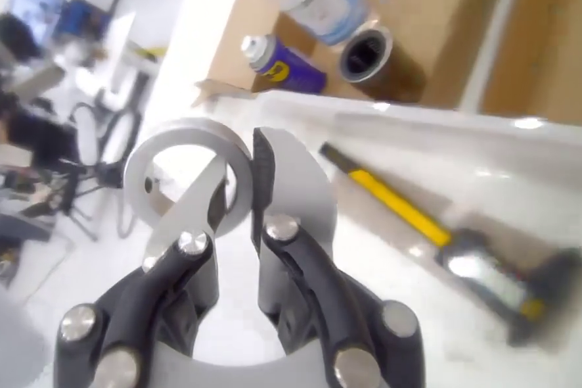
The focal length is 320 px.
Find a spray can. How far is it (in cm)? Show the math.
Location: (272, 60)
Endpoints: (272, 81), (293, 49)
Size in pixels = √((293 - 272)² + (81 - 49)²) = 38 px
Physical size ≈ 4.1 cm
Depth = focal length · physical size / size in pixels = 320 · 4.1 / 38 = 34.5 cm
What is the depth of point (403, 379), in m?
0.06
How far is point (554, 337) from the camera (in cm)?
18.0
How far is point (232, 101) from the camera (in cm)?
55.7
